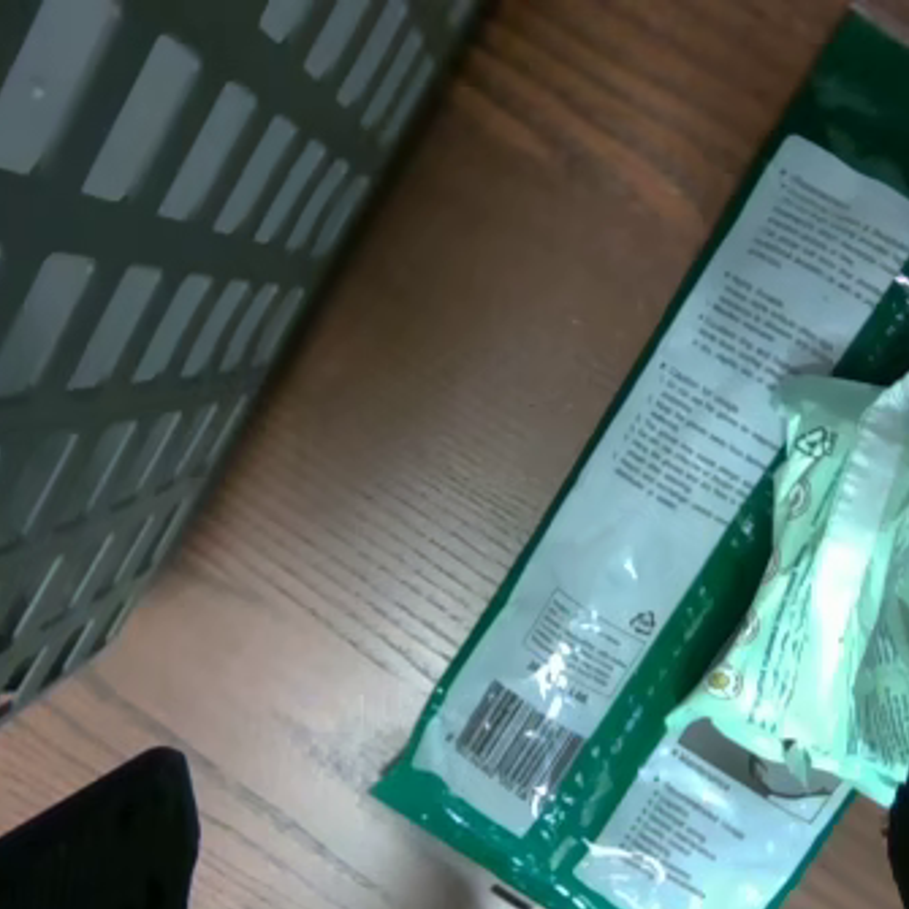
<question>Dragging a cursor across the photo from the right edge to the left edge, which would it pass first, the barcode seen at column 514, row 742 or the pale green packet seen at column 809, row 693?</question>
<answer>the pale green packet</answer>
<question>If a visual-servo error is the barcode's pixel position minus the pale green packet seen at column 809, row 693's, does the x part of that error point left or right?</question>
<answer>left</answer>
